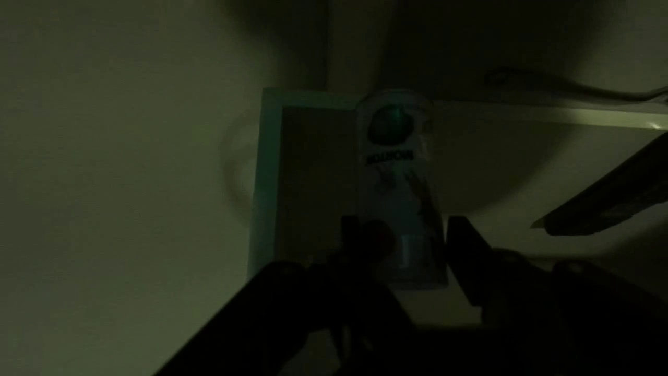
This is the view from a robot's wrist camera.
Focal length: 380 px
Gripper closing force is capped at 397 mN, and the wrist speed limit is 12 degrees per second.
1. Give me the depth of the point at pixel x=522, y=116. (in centimetres)
26.3
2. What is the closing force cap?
397 mN
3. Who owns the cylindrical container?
The photo can't tell me that.
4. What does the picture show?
A very dark view of a robot gripper's black fingers around a pale printed cylindrical container, with a light-edged rectangular frame behind it.
